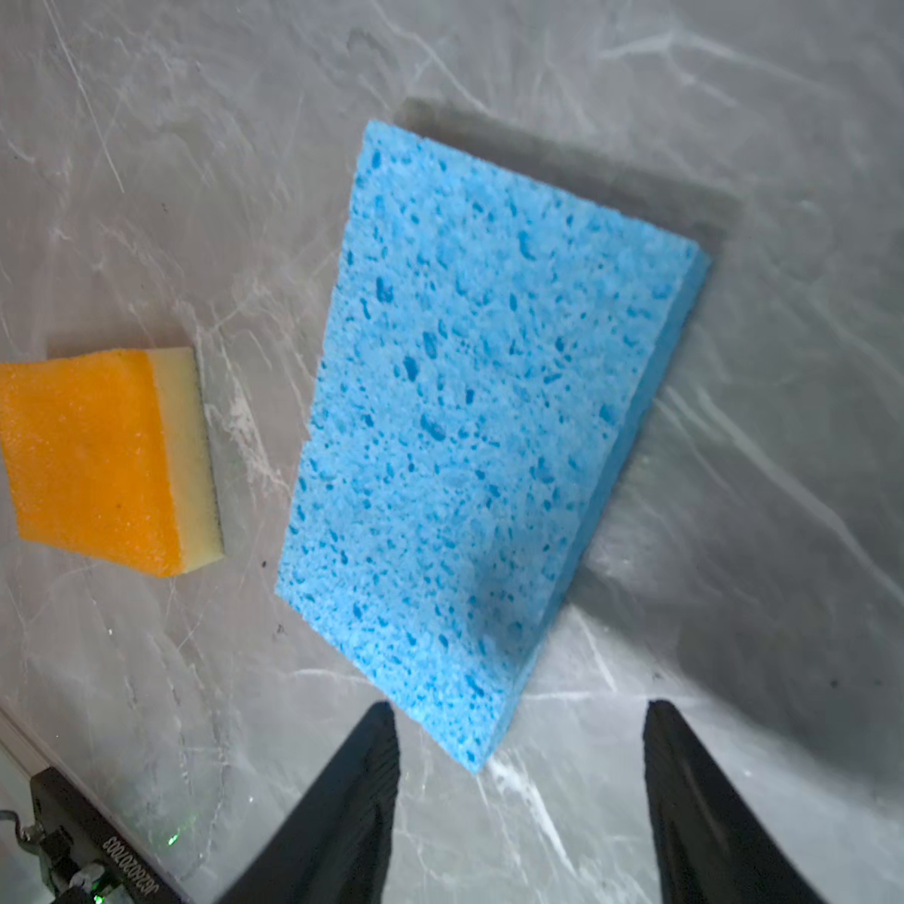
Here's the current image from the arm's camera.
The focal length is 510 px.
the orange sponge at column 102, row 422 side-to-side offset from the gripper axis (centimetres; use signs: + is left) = 13.7
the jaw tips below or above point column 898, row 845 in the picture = above
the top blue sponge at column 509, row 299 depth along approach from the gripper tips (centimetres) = 3.8
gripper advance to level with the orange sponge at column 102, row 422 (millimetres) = 93
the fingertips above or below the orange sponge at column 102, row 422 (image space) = below
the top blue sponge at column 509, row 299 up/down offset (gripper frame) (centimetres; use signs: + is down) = -6.5
